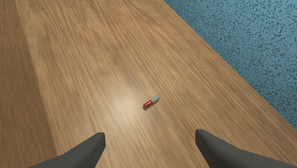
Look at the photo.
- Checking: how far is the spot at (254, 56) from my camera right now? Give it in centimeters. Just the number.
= 62.2
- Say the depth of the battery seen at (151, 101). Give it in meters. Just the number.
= 0.346
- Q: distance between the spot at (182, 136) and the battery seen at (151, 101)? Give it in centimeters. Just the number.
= 9.6
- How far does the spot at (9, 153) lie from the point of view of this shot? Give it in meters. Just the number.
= 0.838
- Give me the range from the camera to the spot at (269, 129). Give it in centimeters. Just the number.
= 41.1
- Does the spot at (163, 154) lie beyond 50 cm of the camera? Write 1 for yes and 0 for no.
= 0
